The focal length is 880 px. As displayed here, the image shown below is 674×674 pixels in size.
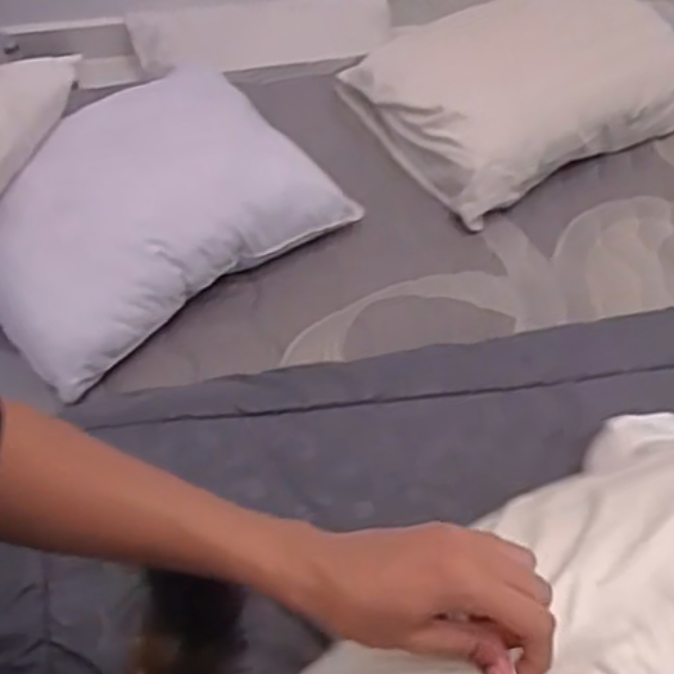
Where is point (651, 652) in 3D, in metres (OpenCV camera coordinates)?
(0.155, 0.156, 0.440)

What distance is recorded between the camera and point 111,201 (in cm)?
125.5

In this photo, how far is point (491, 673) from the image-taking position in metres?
0.436

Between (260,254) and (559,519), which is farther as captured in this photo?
(260,254)

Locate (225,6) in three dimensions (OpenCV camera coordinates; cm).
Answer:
(-24.9, -73.5, 194.5)

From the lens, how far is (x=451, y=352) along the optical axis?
1024mm

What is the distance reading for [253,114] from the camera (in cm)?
150.2

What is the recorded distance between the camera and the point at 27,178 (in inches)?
48.89

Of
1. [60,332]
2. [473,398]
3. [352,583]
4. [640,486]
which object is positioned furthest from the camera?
[60,332]

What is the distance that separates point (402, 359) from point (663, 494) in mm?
490

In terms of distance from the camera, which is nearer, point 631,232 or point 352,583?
point 352,583

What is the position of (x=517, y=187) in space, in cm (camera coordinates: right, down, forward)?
(30.6, -25.3, 151.1)

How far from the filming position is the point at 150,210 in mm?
1260

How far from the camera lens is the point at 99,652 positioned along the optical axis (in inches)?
29.61

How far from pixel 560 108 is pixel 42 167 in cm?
90.5

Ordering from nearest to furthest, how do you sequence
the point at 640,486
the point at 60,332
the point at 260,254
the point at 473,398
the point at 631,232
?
the point at 640,486 → the point at 473,398 → the point at 60,332 → the point at 260,254 → the point at 631,232

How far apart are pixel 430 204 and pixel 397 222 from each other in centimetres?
6.6

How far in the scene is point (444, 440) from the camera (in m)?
0.923

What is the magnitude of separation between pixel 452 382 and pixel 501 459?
10.9 cm

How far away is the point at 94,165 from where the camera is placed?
1288 mm

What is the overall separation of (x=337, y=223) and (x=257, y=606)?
0.780 metres

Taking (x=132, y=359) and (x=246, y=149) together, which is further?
(x=246, y=149)

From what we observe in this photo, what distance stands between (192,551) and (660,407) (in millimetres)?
695
